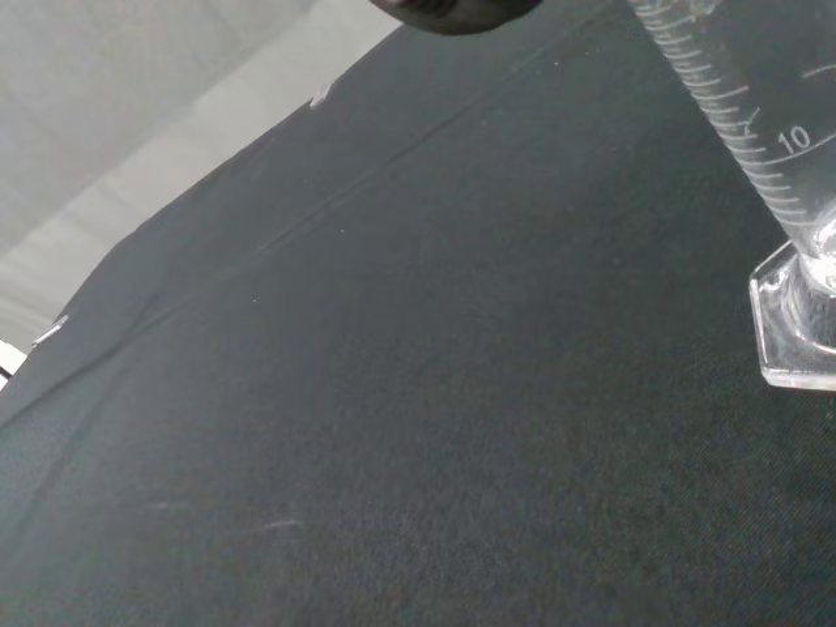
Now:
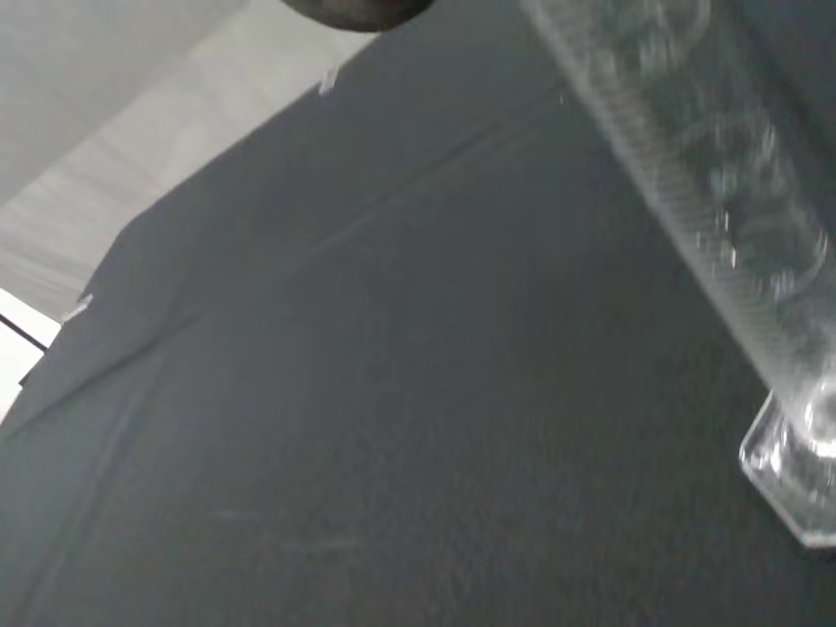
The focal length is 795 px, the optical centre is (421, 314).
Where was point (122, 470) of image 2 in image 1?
[63, 474]
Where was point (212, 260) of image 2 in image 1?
[186, 266]
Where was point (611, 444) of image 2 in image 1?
[603, 377]
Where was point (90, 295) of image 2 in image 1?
[65, 317]
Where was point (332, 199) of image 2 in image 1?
[312, 192]
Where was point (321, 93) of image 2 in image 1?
[313, 105]
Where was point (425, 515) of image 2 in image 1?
[380, 480]
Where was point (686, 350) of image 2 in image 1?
[694, 268]
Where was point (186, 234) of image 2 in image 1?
[165, 247]
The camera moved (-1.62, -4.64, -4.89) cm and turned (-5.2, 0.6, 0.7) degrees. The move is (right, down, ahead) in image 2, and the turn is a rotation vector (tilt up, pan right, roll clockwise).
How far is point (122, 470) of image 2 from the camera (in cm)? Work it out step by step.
In image 1: (63, 474)
Lens distortion: small
With the camera's turn undone = (63, 474) rotated by (5.2, -0.6, -0.7) degrees = (60, 405)
Disparity in y = 405 - 470 = -65 px
Pixels from centre = 405 - 314 = 91 px
Depth = (focal length × move down - pixels from centre × move ahead) / disparity = (795 × (-4.64) - 91 × (-4.89)) / (-65) = (-3688.8 - (-444.99)) / (-65) = -3243.81 / (-65) = 49.9 cm
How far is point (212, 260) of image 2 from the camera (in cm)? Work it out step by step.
In image 1: (186, 266)
Lens distortion: small
With the camera's turn undone = (186, 266) rotated by (5.2, -0.6, -0.7) degrees = (174, 196)
Disparity in y = 196 - 260 = -64 px
Pixels from centre = 196 - 314 = -118 px
Depth = (focal length × move down - pixels from centre × move ahead) / disparity = (795 × (-4.64) - (-118) × (-4.89)) / (-64) = (-3688.8 - 577.02) / (-64) = -4265.82 / (-64) = 66.7 cm
